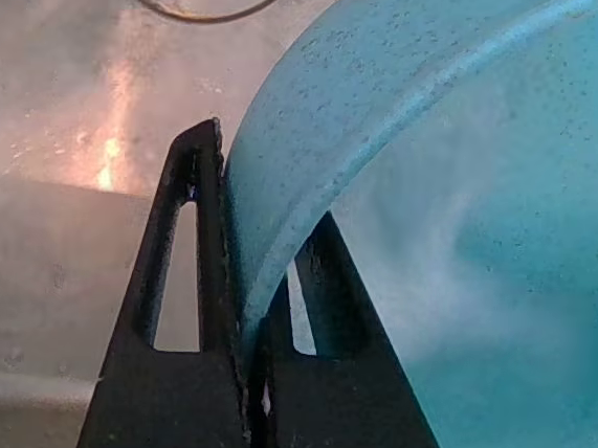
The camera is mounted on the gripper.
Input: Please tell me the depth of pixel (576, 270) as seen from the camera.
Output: 7.9 in
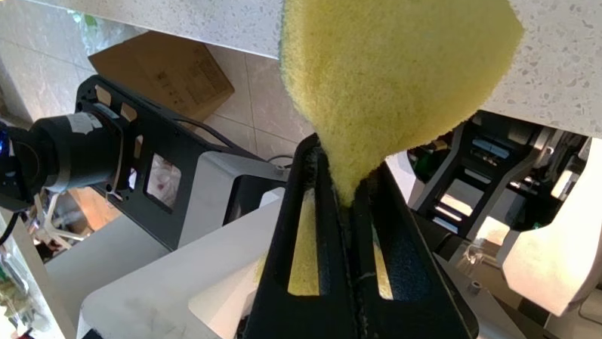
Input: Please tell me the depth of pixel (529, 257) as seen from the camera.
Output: 40.9 in
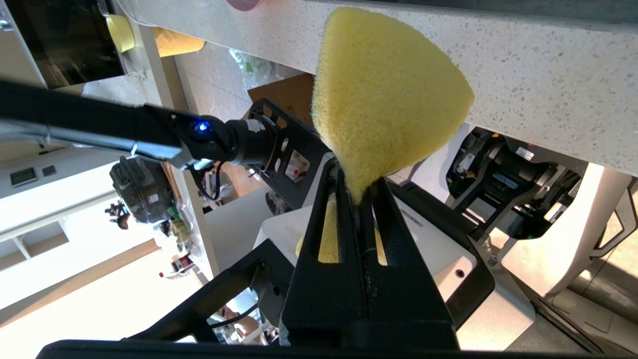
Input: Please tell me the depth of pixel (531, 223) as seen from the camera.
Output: 39.2 in
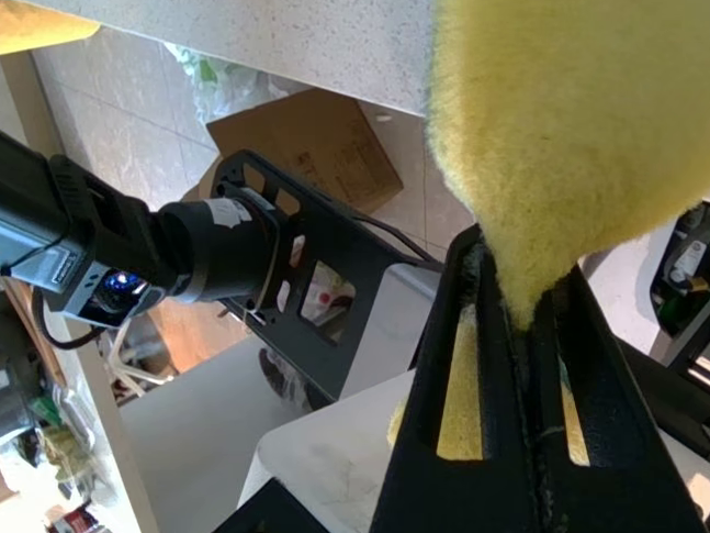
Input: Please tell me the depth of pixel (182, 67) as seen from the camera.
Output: 87.5 in
